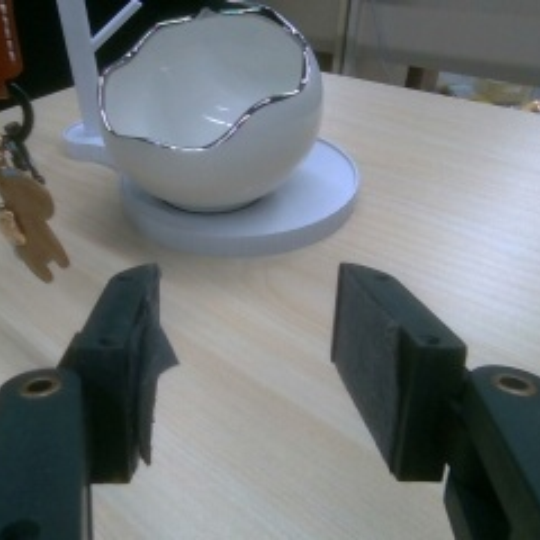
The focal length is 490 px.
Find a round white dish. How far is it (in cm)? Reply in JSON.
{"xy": [313, 192], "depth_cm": 32.2}
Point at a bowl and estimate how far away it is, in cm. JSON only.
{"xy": [212, 102], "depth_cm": 33.4}
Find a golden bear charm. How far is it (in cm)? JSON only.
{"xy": [30, 221], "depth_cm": 20.1}
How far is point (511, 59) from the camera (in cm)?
142.1
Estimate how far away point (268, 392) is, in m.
0.217
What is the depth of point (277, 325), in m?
0.249
